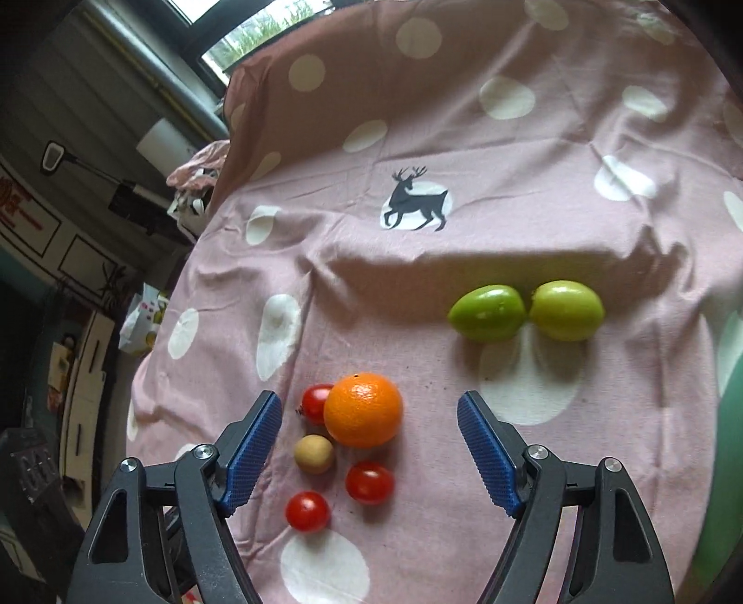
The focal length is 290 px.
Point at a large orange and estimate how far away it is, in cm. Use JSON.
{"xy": [365, 403], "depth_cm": 14.5}
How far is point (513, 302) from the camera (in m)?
0.145
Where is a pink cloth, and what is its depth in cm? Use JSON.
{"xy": [569, 128], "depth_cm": 19.4}
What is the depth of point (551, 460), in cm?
6.4
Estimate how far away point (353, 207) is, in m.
0.278
